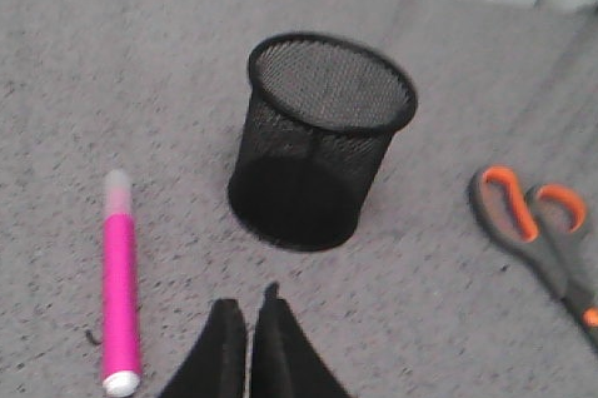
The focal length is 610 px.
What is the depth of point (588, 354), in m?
0.34
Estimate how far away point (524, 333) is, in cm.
33.9
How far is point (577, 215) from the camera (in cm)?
41.2
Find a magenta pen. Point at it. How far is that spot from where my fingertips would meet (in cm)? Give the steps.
Where the fingertips would meet: at (251, 343), depth ~ 11.6 cm
Magenta pen: at (119, 288), depth ~ 29.6 cm
Ahead = object depth - fingertip depth = 29.6 - 11.6 = 18.0 cm
Right of the fingertips ~ -6.4 cm
Down from the fingertips ~ 2.5 cm
Total distance = sqrt(ahead**2 + right**2 + down**2) = sqrt(18.0**2 + (-6.4)**2 + 2.5**2) = 19.3 cm
